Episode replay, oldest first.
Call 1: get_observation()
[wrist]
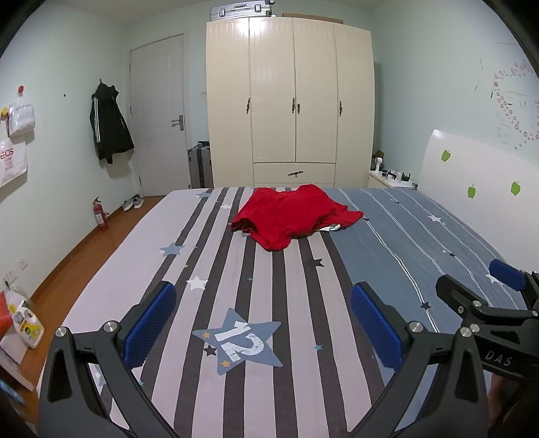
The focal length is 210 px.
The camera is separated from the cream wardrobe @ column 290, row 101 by 1.63 meters.
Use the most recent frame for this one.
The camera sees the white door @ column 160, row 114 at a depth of 2.13 meters.
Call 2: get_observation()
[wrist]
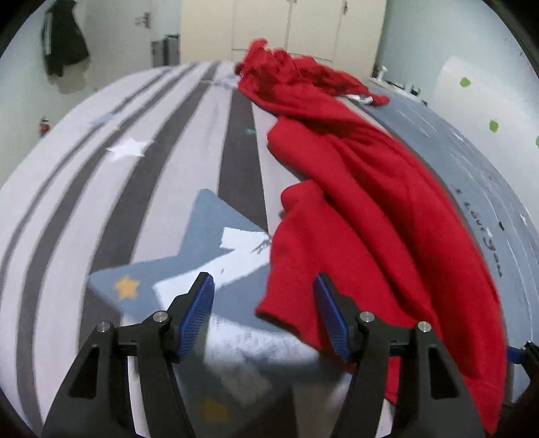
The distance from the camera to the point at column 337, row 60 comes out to 1.30 meters.
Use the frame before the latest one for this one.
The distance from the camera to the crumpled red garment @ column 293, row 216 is 0.85 meters.
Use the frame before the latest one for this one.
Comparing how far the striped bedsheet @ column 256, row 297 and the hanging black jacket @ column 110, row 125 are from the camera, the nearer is the striped bedsheet.
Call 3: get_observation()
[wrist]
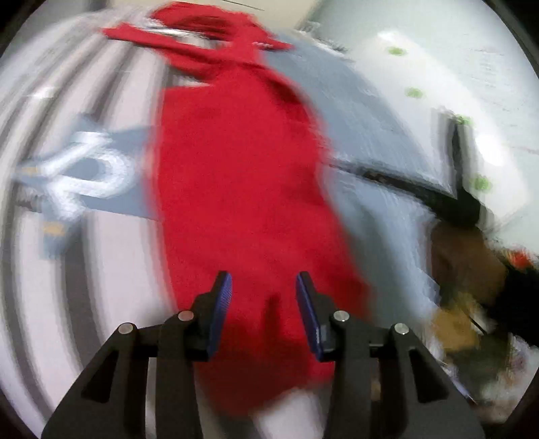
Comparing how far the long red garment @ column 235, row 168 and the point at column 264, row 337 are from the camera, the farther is the long red garment @ column 235, row 168.
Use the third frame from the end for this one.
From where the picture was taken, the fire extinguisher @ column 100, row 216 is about 1.71 meters away.
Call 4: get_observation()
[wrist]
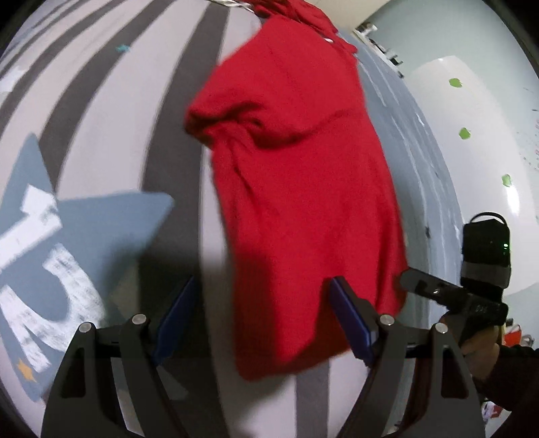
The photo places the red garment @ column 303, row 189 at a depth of 0.14 meters.
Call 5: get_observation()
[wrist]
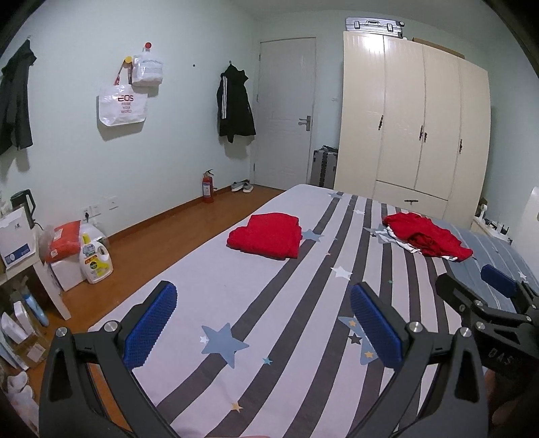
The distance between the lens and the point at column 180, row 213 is 2.04 meters.
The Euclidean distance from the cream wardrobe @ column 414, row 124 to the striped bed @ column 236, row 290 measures 1.94 meters.
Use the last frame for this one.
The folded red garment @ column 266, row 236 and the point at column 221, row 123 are 1.87 meters apart.
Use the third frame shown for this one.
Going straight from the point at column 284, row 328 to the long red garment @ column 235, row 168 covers 0.16 meters.
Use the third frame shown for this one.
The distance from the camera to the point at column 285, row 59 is 0.48 meters.
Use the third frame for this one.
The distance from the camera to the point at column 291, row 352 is 0.15 meters.
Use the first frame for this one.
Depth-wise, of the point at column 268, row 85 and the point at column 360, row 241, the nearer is the point at column 360, row 241.
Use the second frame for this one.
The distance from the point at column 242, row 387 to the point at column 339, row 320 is 0.08 meters.
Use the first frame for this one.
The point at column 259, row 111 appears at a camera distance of 1.67 meters.
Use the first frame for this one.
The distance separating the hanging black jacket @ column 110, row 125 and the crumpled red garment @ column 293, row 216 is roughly 2.27 meters.
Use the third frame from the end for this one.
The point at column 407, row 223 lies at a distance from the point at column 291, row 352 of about 0.36 meters.
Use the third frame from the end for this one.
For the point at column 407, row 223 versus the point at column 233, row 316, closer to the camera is the point at column 233, row 316.
